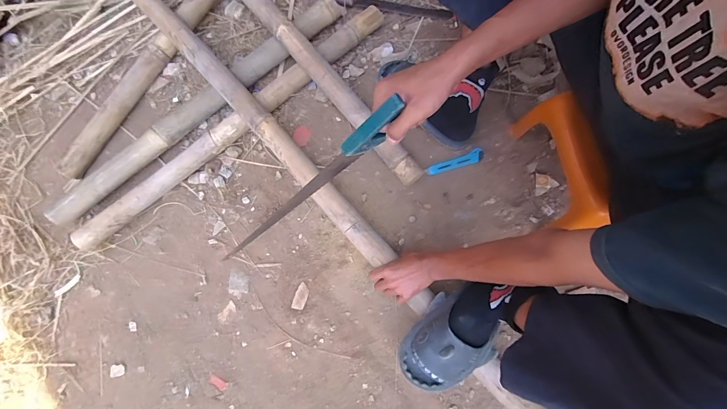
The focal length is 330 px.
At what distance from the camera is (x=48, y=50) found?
94.1 centimetres

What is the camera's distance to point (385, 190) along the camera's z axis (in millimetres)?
843

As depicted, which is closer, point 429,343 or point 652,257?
point 652,257

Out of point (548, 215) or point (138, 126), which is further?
point (138, 126)

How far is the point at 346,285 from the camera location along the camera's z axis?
0.796 m

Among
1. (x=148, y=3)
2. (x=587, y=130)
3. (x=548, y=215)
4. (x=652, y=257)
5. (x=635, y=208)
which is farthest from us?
(x=148, y=3)

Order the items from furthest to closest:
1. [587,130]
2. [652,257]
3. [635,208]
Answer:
[587,130] > [635,208] > [652,257]

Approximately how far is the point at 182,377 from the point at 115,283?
0.299m

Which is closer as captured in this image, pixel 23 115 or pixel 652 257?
pixel 652 257

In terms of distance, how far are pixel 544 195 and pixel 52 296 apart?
125.9 centimetres

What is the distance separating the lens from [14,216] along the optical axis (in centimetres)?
89.1

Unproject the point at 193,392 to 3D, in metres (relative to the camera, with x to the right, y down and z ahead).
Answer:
(-0.404, 0.447, 0.787)

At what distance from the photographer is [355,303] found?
789mm

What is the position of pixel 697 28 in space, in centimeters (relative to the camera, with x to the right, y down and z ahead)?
(26.1, -13.7, 25.8)

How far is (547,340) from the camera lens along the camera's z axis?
416mm

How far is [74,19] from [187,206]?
0.686 meters

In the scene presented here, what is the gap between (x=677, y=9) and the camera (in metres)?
0.271

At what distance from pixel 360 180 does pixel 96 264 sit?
71.5 centimetres

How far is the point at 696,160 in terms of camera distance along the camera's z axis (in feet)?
1.088

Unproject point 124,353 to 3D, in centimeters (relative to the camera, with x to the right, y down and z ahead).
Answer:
(-58.7, 36.6, 81.4)

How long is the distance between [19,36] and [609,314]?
1529 mm

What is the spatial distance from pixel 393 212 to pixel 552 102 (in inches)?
16.19

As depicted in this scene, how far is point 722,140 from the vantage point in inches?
11.81
